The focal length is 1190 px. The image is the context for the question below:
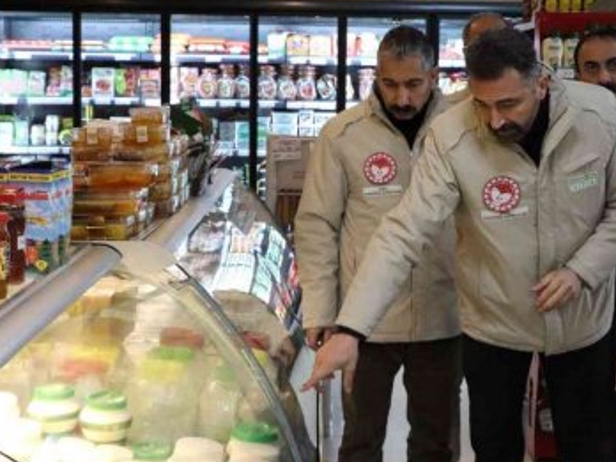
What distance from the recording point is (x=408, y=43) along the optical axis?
3.53 metres

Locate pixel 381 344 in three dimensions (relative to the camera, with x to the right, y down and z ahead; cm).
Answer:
(23, 35, 368)

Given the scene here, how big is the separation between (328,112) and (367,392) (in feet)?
19.9

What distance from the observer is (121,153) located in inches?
128

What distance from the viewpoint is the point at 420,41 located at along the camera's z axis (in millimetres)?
3572

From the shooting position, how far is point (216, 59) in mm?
9609

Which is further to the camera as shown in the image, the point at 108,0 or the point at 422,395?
the point at 108,0

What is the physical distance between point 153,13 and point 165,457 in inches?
294

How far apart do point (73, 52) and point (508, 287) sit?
7.01m

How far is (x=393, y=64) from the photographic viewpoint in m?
3.55

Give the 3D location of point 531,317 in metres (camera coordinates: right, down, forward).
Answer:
(0.59, 0.23, 3.11)

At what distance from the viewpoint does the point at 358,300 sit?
9.38ft

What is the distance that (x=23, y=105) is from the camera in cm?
985

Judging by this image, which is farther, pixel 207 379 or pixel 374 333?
pixel 374 333

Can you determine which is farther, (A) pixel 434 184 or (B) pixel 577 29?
(B) pixel 577 29

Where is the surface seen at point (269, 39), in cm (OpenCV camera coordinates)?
(-31, -154, 955)

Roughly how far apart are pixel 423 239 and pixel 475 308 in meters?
0.27

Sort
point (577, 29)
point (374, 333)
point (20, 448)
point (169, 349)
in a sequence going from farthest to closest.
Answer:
point (577, 29) > point (374, 333) > point (169, 349) > point (20, 448)

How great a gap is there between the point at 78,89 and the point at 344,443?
623 centimetres

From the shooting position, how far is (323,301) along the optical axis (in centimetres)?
360

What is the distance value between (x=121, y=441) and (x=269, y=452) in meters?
0.33

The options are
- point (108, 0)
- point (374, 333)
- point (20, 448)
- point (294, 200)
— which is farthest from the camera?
point (108, 0)

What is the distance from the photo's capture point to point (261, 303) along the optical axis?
357 centimetres
